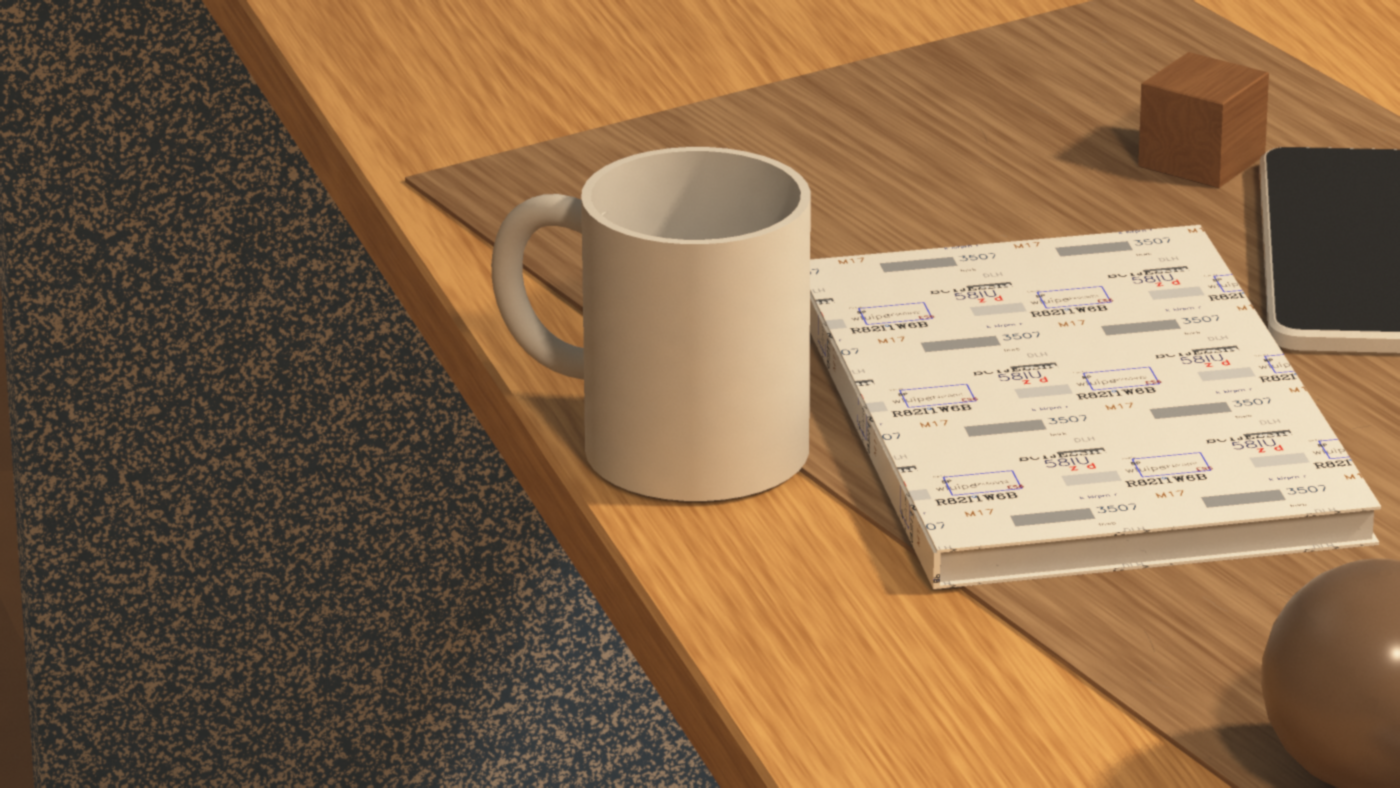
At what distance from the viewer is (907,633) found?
1686 mm

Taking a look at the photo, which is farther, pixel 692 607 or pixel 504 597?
pixel 504 597

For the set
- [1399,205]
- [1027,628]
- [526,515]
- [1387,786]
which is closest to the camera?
[1387,786]

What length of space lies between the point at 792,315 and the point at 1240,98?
10.78 inches

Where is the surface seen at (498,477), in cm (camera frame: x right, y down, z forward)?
(-9.9, 4.1, 276.9)

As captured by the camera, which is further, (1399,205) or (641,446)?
(1399,205)

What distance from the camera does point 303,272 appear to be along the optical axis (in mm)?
2685

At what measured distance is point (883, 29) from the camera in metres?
2.089

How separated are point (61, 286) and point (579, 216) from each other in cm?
91.9

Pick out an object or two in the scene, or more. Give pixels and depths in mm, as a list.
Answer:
- block [1203, 119]: 1952 mm

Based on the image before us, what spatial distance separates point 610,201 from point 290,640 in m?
1.033

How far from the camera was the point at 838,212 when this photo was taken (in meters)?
1.944

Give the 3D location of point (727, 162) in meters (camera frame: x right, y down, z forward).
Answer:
(0.009, -0.073, 1.777)

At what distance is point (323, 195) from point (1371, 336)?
0.923 m

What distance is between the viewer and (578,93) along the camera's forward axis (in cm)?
203.9

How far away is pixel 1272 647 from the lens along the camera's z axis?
1.582 meters

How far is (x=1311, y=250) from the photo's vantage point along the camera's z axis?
1896 mm

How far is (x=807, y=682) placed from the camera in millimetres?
1660
